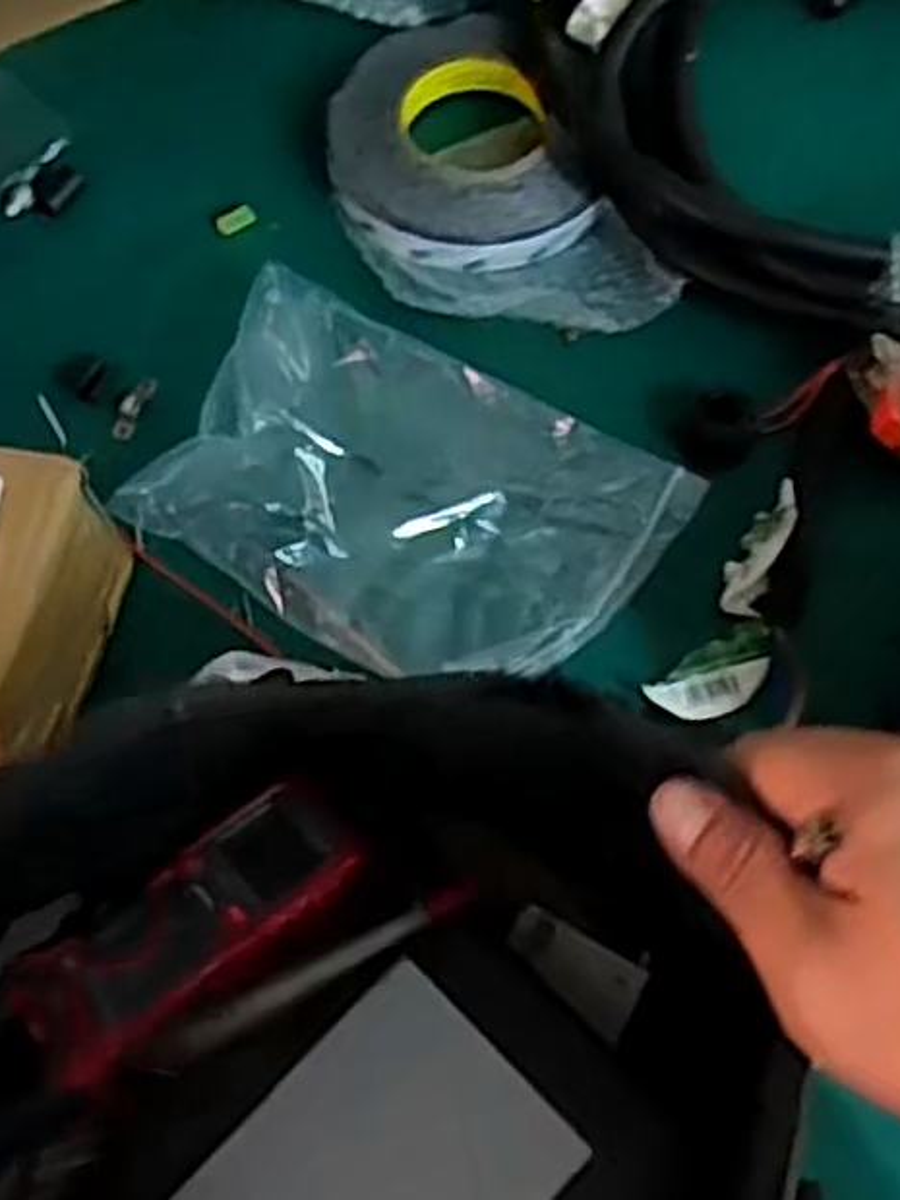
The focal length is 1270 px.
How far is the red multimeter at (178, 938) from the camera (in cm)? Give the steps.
Edge pixels: (14, 1053), (346, 824)
Physical size ≈ 14.2 cm
Apparent size = sqrt((346 - 14)^2 + (1053 - 824)^2) = 403 px
Depth = focal length * physical size / apparent size = 1270 * 14.2 / 403 = 44.7 cm
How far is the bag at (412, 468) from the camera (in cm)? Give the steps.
Edge pixels: (201, 404), (618, 615)
Physical size ≈ 21.2 cm
Apparent size = sqrt((618 - 201)^2 + (615 - 404)^2) = 467 px
Depth = focal length * physical size / apparent size = 1270 * 21.2 / 467 = 57.7 cm
